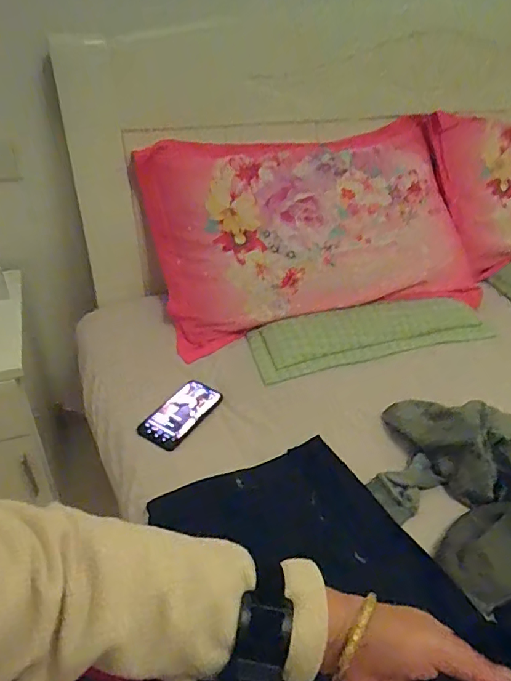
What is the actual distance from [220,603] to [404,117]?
1.016m

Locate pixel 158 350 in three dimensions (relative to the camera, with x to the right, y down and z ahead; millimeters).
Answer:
(-195, 20, 994)

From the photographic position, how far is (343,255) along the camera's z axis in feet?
3.364

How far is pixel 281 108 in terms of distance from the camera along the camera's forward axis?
0.861 m

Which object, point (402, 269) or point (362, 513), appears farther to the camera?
point (402, 269)

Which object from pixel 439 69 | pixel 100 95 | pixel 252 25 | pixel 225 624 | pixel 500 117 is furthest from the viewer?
pixel 500 117

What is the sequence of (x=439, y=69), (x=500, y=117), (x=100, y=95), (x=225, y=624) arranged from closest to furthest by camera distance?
(x=225, y=624) → (x=100, y=95) → (x=439, y=69) → (x=500, y=117)

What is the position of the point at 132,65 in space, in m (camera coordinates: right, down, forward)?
(-0.183, -0.410, 0.736)

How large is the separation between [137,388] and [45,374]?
0.463m

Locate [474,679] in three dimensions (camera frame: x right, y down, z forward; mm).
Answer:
(138, 212, 309)

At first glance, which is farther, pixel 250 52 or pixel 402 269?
pixel 402 269

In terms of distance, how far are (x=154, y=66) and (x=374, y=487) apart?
0.716 m

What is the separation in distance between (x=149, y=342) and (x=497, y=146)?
942mm

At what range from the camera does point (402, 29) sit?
0.851 m

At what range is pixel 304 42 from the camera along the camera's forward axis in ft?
2.415

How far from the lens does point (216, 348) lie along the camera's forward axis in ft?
3.293

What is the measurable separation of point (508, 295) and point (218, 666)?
1.081 meters

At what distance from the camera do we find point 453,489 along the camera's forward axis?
2.447 feet

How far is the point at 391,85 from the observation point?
0.952m

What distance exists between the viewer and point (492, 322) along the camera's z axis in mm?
1099

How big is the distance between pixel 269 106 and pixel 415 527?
2.350ft

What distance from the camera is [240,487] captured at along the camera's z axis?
74.7 cm
